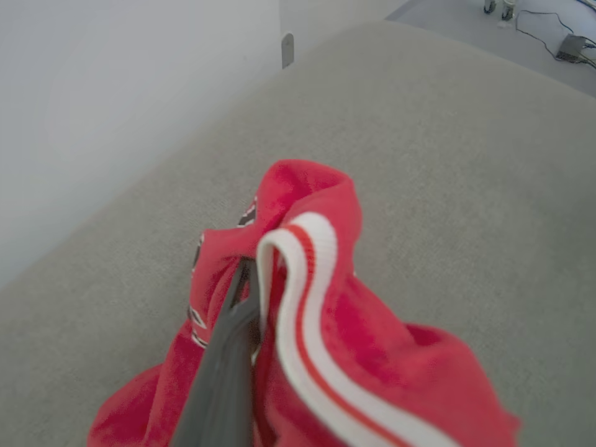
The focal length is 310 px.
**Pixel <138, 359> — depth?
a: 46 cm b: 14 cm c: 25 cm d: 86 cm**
c: 25 cm

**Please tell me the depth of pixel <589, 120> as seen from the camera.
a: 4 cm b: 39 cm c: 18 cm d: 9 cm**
b: 39 cm

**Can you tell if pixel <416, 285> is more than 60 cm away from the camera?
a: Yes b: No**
b: No

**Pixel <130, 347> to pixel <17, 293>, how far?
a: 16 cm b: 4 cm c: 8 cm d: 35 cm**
a: 16 cm

